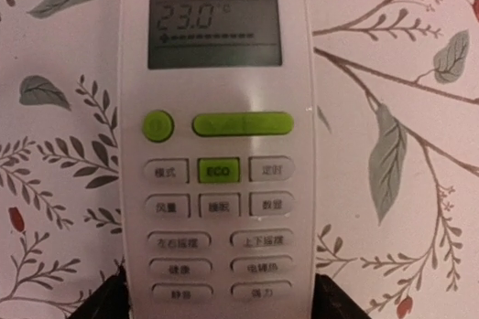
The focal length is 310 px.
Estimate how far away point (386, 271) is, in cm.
9.7
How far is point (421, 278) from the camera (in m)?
0.097
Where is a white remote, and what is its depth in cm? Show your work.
Pixel: (217, 114)
Endpoints: (121, 152), (316, 152)
Apparent size = 316 - 121 = 195 px
Physical size ≈ 5.3 cm
Distance from the camera = focal length × physical size / apparent size = 310 × 5.3 / 195 = 8.4 cm
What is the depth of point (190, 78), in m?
0.081
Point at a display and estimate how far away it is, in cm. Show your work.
Pixel: (212, 23)
Endpoints: (149, 25), (278, 22)
Apparent size = √((278 - 149)² + (25 - 22)²) = 129 px
Physical size ≈ 3.6 cm
Distance from the camera = focal length × physical size / apparent size = 310 × 3.6 / 129 = 8.7 cm
